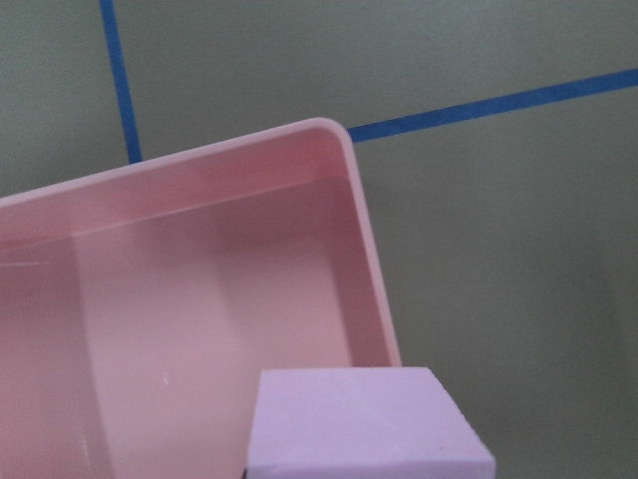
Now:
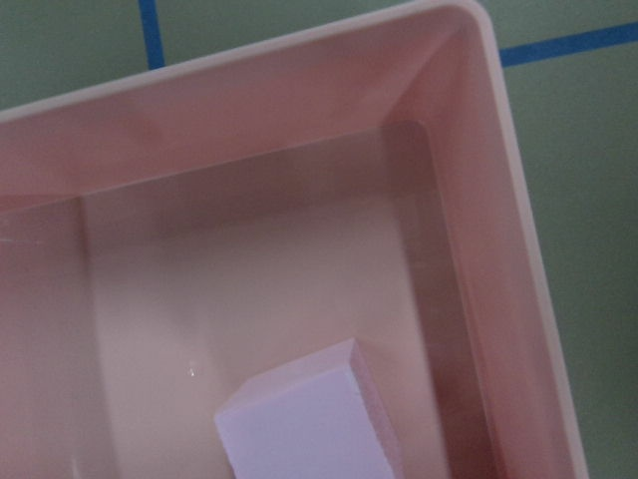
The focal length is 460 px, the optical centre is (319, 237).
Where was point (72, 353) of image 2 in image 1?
[81, 347]
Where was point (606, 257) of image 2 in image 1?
[537, 278]
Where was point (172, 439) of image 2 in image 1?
[164, 422]
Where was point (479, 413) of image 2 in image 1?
hidden
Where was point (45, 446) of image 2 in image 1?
[59, 425]
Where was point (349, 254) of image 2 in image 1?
[314, 270]
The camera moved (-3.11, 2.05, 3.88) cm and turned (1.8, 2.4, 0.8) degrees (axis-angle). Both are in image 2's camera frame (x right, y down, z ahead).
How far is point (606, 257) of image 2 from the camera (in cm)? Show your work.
Match in image 1: (537, 278)
Lens distortion: small
Corrected for the turn = (537, 278) rotated by (-1.8, -2.4, -0.8) degrees = (515, 289)
Shift in x = 515 - 606 = -91 px
Pixels from centre = 515 - 319 = 196 px
Depth = (focal length * move right - pixels from centre * move ahead) / shift = (460 * (-3.11) - 196 * 3.88) / (-91) = (-1430.6 - 760.48) / (-91) = -2191.08 / (-91) = 24.1 cm
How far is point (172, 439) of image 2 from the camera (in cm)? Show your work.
Match in image 1: (164, 422)
Lens distortion: small
Corrected for the turn = (164, 422) rotated by (-1.8, -2.4, -0.8) degrees = (143, 444)
Shift in x = 143 - 172 = -29 px
Pixels from centre = 143 - 319 = -176 px
Depth = (focal length * move right - pixels from centre * move ahead) / shift = (460 * (-3.11) - (-176) * 3.88) / (-29) = (-1430.6 - (-682.88)) / (-29) = -747.72 / (-29) = 25.8 cm
